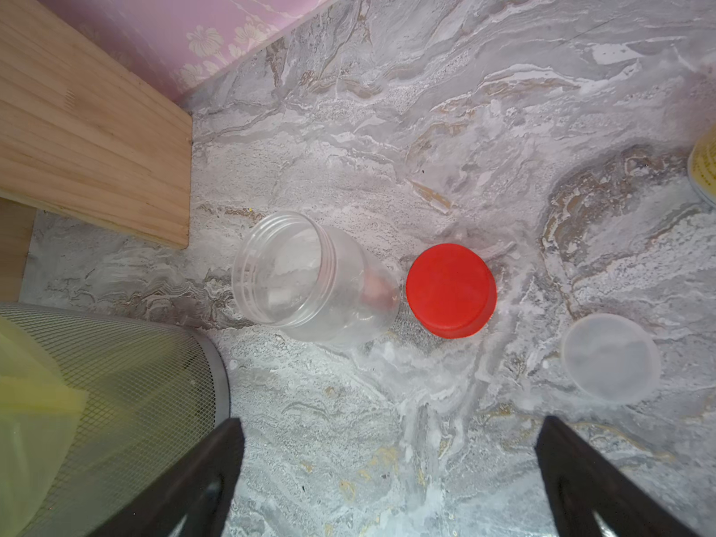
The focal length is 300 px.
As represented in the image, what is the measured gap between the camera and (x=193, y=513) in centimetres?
8.4

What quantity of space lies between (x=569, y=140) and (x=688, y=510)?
249mm

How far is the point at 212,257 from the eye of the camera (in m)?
0.39

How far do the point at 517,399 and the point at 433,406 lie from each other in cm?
6.5

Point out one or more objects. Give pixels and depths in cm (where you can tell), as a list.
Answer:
- whitish lid (609, 355): 19.6 cm
- empty clear jar (309, 279)

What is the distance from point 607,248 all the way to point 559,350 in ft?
0.27

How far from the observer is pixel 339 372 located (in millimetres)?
283

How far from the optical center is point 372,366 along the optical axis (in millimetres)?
271

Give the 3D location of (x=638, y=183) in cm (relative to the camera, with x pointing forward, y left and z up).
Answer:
(21.0, -21.5, 6.1)

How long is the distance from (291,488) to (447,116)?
14.10 inches

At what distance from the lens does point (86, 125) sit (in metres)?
0.34

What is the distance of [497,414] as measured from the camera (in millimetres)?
220

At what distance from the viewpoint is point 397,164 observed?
1.001ft

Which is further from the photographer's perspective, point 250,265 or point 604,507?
point 250,265

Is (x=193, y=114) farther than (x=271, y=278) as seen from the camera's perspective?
Yes

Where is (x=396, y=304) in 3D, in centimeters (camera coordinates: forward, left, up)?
(27.1, -3.6, -3.0)

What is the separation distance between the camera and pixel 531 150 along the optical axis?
0.818ft
